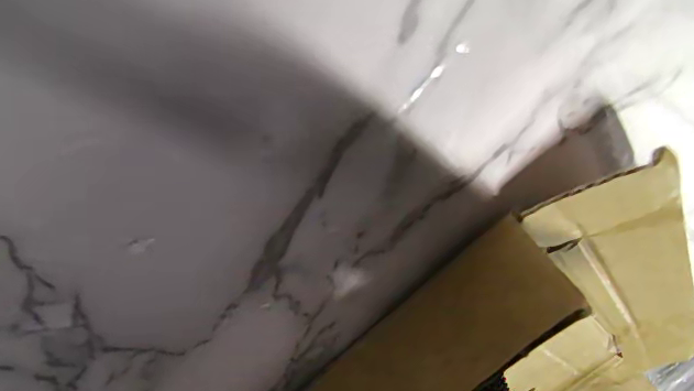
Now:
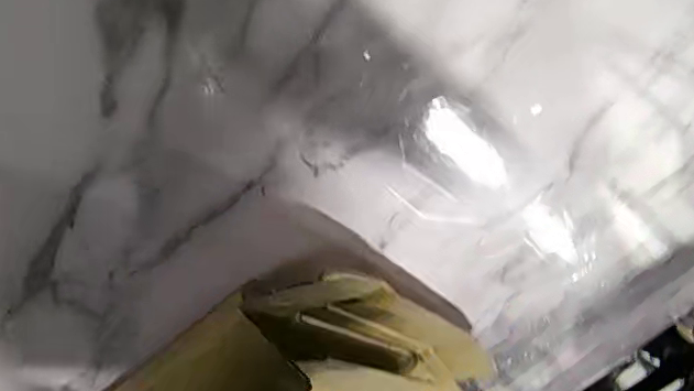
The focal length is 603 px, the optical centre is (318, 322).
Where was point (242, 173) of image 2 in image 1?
[498, 137]
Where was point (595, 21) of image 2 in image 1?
out of view
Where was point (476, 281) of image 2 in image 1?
hidden
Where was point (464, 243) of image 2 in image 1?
hidden
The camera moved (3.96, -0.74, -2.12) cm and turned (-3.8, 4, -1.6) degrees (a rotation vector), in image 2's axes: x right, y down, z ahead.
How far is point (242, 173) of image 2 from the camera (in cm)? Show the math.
In image 1: (498, 137)
Lens distortion: small
Corrected for the turn = (498, 137) rotated by (3.8, -4, 1.6) degrees = (462, 101)
Parallax in x = 462 - 242 = 220 px
Pixels from centre = 462 - 318 = 144 px
Depth = (focal length * move right - pixels from centre * move ahead) / parallax = (603 * 3.96 - 144 * (-2.12)) / 220 = (2387.88 - (-305.28)) / 220 = 2693.16 / 220 = 12.2 cm
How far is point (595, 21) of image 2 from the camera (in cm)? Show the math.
In image 1: out of view, so can't triangulate
Depth by eye ≈ 14.1 cm
